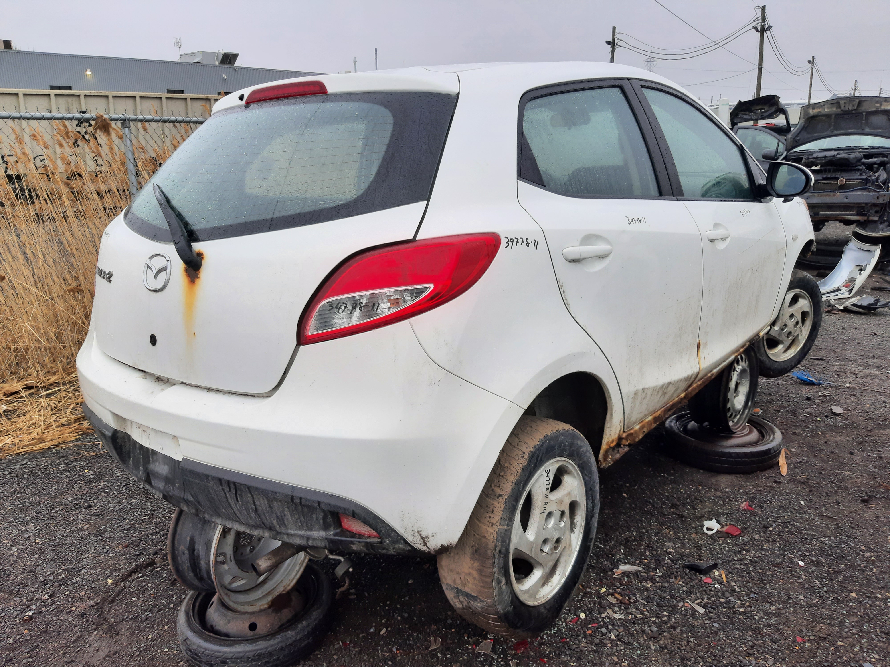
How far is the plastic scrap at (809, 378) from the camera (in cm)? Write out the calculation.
Opposite edges: (791, 371), (824, 384)
Physical size ≈ 21.9 cm
Apparent size = √((824 − 791)² + (384 − 371)²) = 35 px
Focal length ≈ 670 px
Depth = focal length × physical size / apparent size = 670 × 21.9 / 35 = 419.2 cm
